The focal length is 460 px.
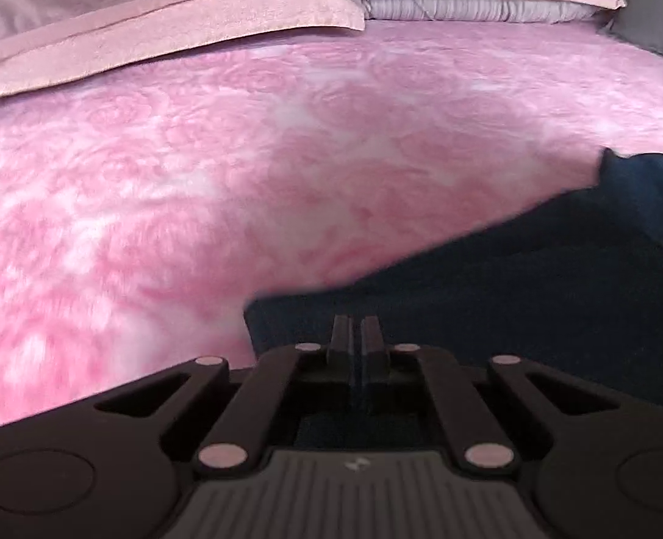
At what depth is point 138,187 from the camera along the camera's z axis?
1.139ft

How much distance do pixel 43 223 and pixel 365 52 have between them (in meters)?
0.480

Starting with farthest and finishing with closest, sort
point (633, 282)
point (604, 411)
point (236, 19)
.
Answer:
point (236, 19)
point (633, 282)
point (604, 411)

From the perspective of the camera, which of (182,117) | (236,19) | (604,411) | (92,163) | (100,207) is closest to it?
(604,411)

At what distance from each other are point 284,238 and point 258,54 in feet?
1.296

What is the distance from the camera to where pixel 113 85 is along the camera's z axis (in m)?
0.517

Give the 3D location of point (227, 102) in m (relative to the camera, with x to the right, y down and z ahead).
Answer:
(-0.116, -0.182, 0.467)

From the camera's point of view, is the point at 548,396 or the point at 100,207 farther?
the point at 100,207

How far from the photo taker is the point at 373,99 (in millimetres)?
475

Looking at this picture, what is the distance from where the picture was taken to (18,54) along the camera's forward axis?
1.482ft

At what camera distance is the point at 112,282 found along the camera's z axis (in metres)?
0.264

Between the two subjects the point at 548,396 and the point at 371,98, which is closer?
the point at 548,396

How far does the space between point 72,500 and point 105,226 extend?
11.69 inches

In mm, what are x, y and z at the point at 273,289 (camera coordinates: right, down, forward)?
(-33, 12, 262)

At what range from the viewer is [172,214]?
319 millimetres

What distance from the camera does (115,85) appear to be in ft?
1.696

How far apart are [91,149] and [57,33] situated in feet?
0.768

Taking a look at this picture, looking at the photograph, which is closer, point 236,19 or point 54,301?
point 54,301

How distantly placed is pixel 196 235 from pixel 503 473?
27.4 cm

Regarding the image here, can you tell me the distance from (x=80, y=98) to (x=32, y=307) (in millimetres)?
374

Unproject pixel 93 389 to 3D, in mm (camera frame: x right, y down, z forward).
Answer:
(-121, 64, 203)

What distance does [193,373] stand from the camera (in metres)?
0.089

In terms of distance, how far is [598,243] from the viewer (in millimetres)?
244
